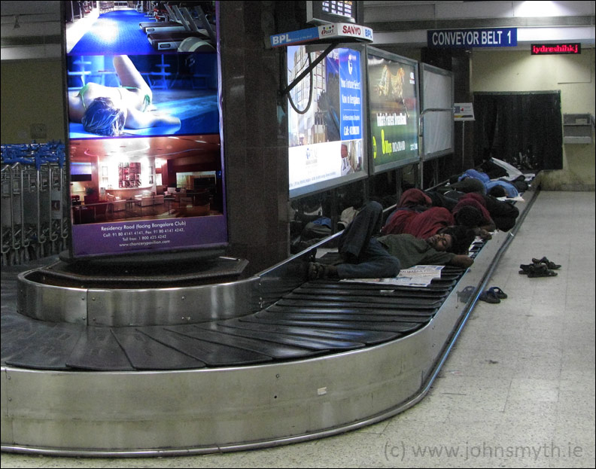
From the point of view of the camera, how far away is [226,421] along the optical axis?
3.17m

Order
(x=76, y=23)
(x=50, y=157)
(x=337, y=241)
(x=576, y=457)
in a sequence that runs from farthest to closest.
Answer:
(x=50, y=157), (x=337, y=241), (x=76, y=23), (x=576, y=457)

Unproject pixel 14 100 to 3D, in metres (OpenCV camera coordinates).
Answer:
(-6.21, -2.94, 16.94)

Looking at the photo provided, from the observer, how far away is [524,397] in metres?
3.71

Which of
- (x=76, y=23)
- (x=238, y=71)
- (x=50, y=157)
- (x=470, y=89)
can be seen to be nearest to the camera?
(x=76, y=23)

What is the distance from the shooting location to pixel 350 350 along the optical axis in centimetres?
348

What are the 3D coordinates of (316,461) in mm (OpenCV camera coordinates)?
(73, 895, 3045)

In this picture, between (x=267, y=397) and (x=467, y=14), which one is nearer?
(x=267, y=397)

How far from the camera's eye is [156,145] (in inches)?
164

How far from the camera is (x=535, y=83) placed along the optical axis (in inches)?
674

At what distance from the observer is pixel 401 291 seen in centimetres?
478

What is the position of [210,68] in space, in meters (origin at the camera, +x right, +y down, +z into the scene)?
(-0.49, -0.93, 4.30)

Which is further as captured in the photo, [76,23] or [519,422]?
[76,23]

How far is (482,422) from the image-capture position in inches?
133

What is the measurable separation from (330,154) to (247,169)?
5.93ft

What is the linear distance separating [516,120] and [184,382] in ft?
50.8

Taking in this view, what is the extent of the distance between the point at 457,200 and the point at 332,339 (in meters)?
5.23

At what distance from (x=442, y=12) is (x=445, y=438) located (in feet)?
32.8

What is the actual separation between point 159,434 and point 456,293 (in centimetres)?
250

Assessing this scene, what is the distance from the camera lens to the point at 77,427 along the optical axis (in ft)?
10.1

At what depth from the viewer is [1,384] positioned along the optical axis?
3.13 metres

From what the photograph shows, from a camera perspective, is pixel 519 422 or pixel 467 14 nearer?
pixel 519 422

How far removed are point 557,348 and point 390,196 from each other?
4889 mm
